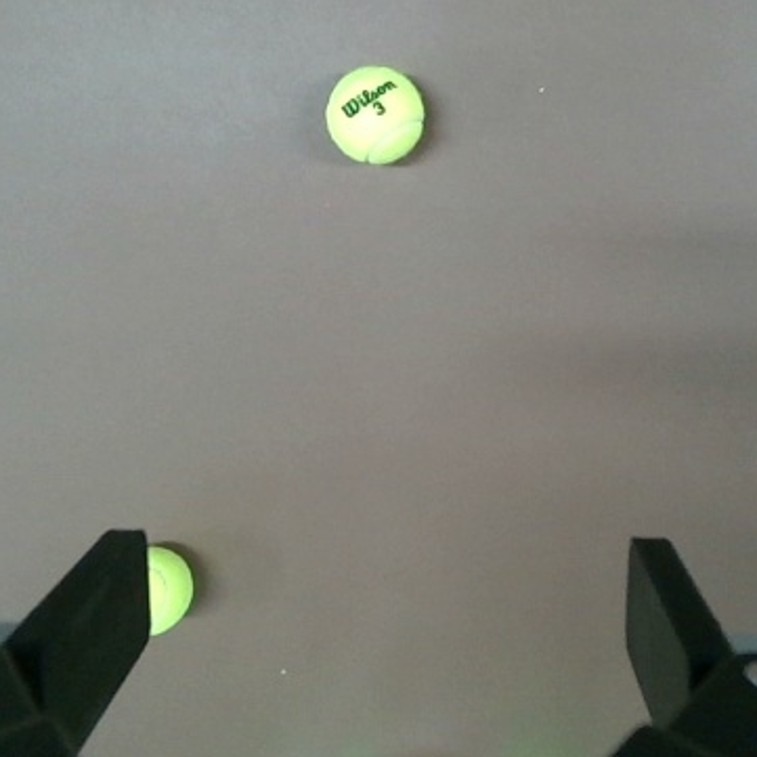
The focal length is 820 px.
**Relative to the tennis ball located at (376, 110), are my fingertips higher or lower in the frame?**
lower

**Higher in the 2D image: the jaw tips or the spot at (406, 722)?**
the jaw tips

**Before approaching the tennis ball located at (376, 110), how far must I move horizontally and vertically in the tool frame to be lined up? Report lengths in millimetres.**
34 mm left / 140 mm up

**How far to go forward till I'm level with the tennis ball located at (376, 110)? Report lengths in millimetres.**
402 mm

